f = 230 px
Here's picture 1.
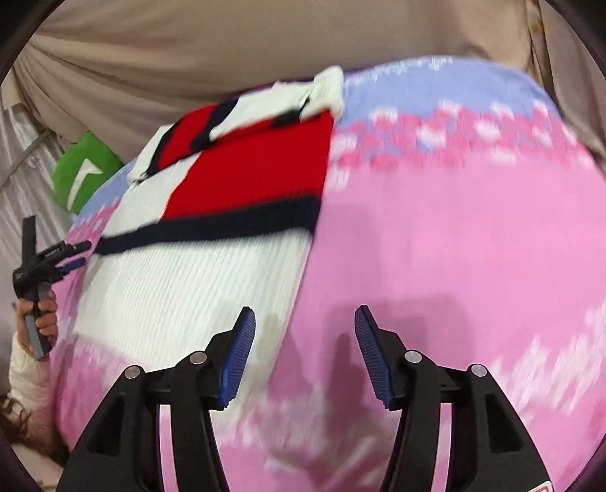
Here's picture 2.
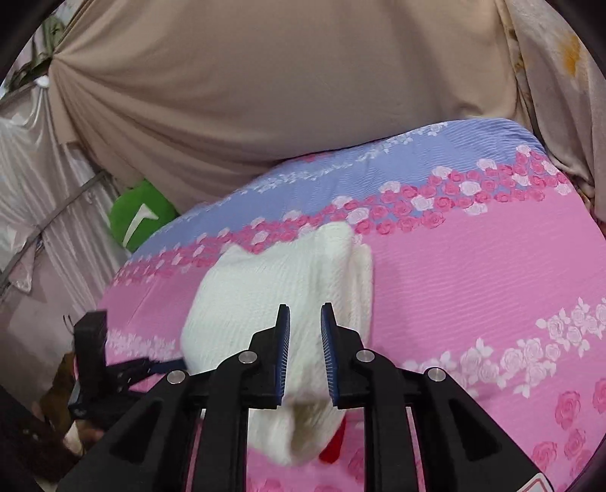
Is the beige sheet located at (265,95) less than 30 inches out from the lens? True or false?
true
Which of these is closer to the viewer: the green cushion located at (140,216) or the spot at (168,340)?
the spot at (168,340)
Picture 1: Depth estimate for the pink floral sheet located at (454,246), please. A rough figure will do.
6 inches
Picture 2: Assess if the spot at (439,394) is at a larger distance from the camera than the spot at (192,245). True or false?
false
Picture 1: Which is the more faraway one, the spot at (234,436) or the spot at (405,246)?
the spot at (405,246)
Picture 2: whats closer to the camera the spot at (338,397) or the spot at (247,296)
the spot at (338,397)
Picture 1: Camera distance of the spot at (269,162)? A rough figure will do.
10 inches
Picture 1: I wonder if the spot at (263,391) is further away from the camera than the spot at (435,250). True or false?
false
